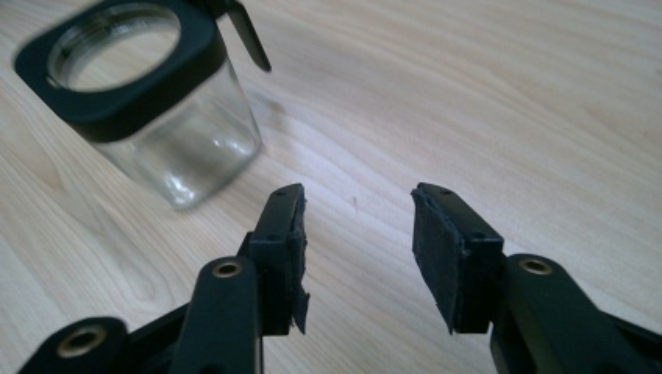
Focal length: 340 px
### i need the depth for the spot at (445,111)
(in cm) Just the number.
21.7

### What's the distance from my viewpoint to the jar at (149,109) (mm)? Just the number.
131

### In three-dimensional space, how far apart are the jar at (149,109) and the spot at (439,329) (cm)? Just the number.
15.4

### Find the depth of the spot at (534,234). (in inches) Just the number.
6.7

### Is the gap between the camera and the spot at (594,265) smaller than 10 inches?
yes

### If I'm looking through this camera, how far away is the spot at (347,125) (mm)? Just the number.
218

